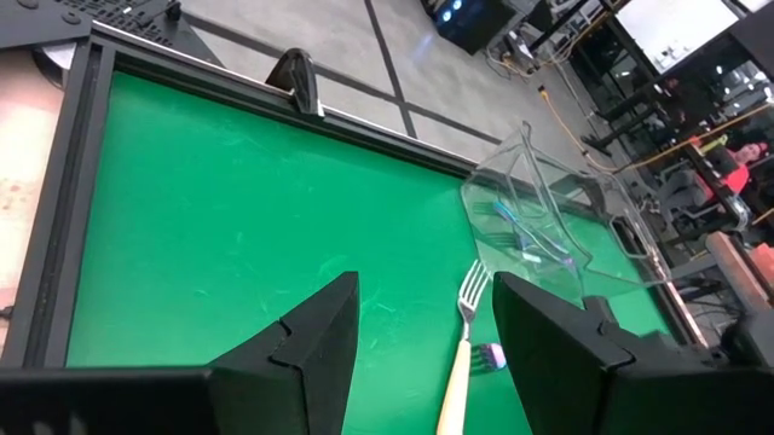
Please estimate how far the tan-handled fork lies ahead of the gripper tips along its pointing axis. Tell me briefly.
264 mm forward.
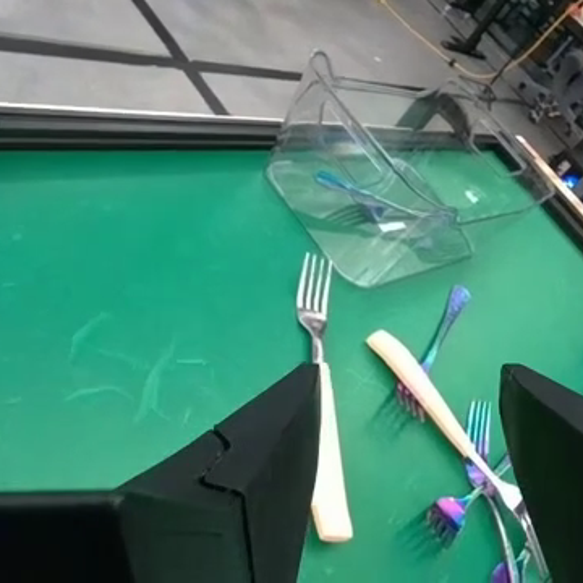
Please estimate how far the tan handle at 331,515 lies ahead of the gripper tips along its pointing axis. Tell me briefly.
125 mm forward.
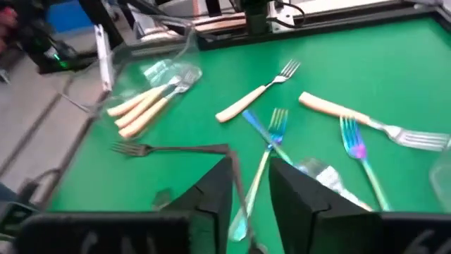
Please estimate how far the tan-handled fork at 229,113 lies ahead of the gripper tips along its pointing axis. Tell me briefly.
297 mm forward.
